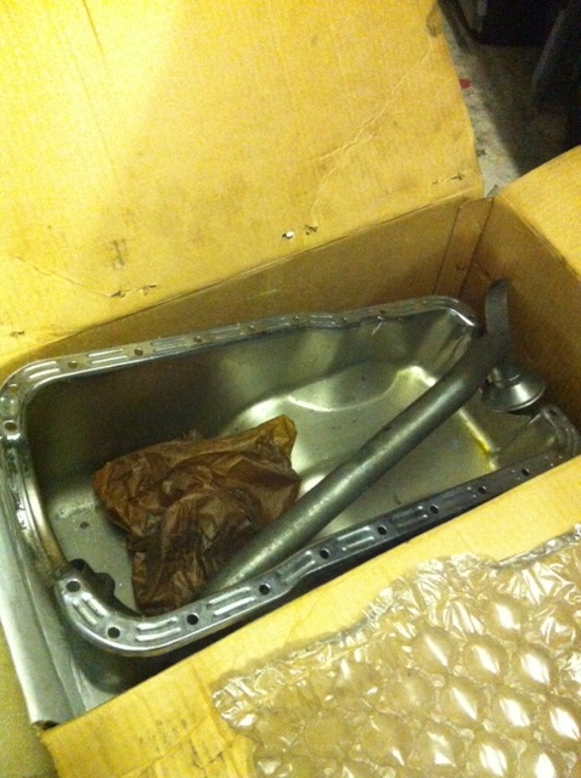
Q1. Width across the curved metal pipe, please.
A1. 2.8 cm

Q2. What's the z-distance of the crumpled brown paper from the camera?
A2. 83.5 cm

